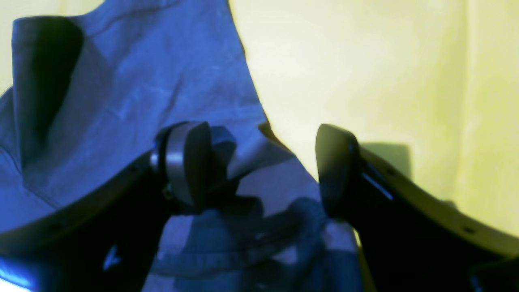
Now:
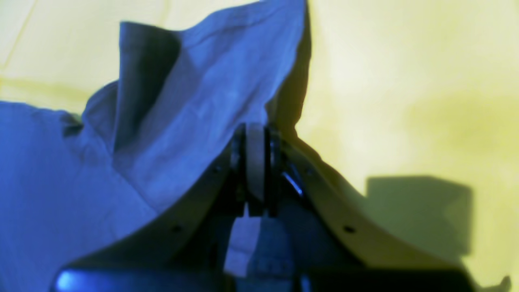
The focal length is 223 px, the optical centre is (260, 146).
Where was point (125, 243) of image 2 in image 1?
on the gripper
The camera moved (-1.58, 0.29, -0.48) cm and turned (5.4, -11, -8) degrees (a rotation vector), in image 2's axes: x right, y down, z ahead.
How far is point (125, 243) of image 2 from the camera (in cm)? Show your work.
Match in image 1: it moves with the camera, so can't triangulate
Depth ≈ 5.2 cm
